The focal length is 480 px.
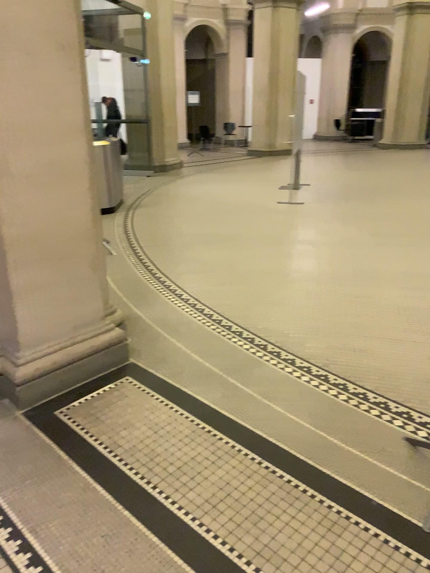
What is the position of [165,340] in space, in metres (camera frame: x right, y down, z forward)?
(-0.33, 0.41, 3.28)

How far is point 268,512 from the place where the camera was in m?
1.88

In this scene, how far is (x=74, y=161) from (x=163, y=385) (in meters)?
1.33

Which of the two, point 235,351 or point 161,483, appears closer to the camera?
point 161,483

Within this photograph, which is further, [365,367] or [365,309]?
[365,309]

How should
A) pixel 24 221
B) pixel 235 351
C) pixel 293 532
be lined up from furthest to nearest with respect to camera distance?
pixel 235 351
pixel 24 221
pixel 293 532

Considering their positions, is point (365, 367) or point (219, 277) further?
point (219, 277)

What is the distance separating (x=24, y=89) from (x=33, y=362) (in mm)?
1382

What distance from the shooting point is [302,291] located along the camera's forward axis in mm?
4086

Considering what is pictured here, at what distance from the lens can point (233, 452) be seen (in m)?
2.22

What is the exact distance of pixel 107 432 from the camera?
7.70ft

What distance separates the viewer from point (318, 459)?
217cm

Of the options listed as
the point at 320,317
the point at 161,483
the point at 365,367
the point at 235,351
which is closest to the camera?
the point at 161,483

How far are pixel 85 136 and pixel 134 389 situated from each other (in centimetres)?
142

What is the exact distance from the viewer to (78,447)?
2244 mm

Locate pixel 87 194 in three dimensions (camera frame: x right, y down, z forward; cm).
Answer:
(-70, -47, 262)

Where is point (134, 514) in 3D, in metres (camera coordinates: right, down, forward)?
(-0.31, 0.92, 1.88)

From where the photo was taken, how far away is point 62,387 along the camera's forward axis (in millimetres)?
2682

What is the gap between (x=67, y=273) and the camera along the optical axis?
2.64 metres

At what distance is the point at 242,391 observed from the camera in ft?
8.83

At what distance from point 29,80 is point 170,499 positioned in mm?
1985

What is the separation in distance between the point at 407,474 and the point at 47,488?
155 cm

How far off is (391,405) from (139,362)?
1501mm
